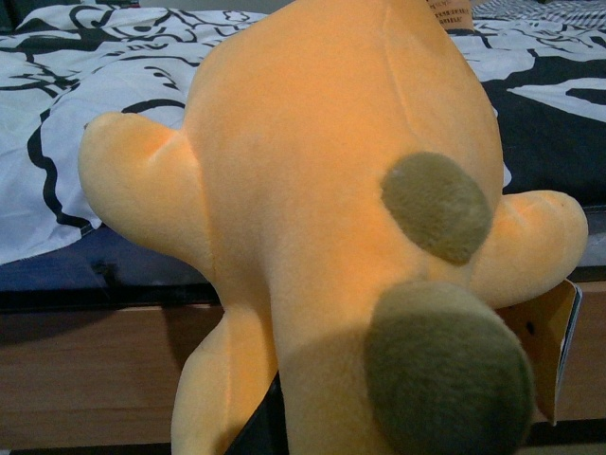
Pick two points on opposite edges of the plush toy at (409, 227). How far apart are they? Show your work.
Real size ≈ 15.6 cm
Edges: (113, 227), (585, 227)
Size in pixels = 585 − 113 = 472 px
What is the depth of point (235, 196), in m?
0.093
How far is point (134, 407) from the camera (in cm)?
33.1
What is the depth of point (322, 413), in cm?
6.0
